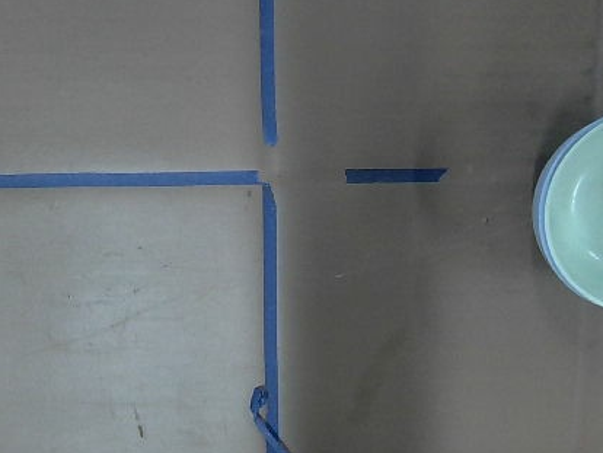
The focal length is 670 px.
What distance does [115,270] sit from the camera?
0.495 metres

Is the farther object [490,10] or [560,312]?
[560,312]

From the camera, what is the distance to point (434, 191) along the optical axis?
0.498 meters

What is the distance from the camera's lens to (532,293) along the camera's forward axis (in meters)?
0.512

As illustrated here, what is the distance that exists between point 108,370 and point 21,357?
6.6 centimetres

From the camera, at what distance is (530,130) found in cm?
49.7

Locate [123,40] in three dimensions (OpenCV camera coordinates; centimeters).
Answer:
(-12.5, -13.1, 47.4)

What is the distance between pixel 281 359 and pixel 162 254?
0.120 meters

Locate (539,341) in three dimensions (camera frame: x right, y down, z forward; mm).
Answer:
(182, 88, 517)

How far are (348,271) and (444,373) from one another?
0.110m

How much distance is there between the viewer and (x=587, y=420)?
527mm

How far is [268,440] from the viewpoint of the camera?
1.693ft

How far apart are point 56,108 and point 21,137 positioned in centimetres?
3.3

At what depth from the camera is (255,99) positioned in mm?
484

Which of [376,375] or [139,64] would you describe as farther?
[376,375]

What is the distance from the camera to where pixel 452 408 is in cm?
52.0

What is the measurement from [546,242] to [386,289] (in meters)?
0.118

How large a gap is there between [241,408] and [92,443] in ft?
0.388

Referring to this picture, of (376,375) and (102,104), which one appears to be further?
(376,375)

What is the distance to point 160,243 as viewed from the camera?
19.44 inches

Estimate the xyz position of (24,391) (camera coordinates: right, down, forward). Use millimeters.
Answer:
(-211, 125, 504)
